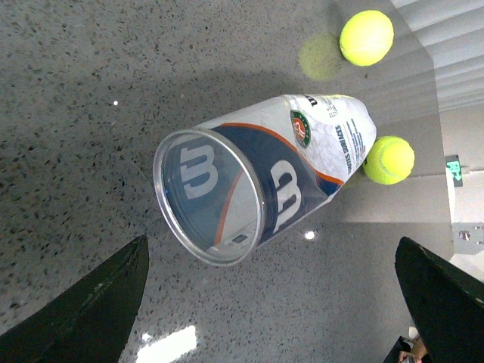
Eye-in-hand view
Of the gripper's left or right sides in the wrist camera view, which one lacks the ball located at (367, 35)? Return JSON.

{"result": "left"}

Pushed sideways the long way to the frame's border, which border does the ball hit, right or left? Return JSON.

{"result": "left"}

